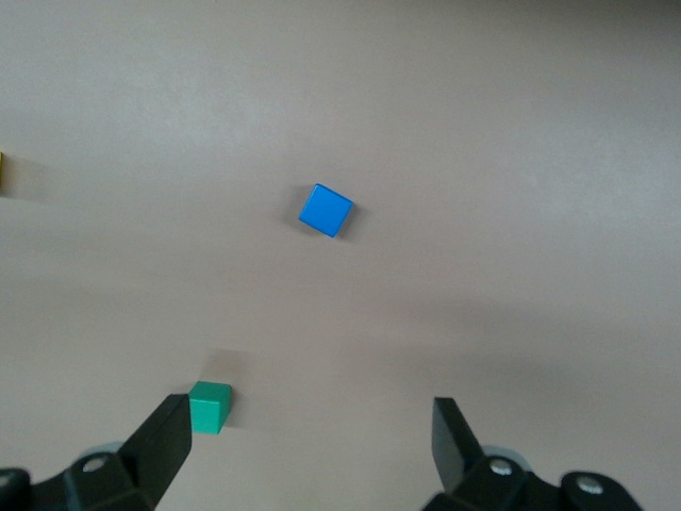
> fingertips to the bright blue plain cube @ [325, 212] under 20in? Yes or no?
Yes
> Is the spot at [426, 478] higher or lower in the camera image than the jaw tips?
Lower
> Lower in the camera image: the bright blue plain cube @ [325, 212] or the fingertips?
The fingertips
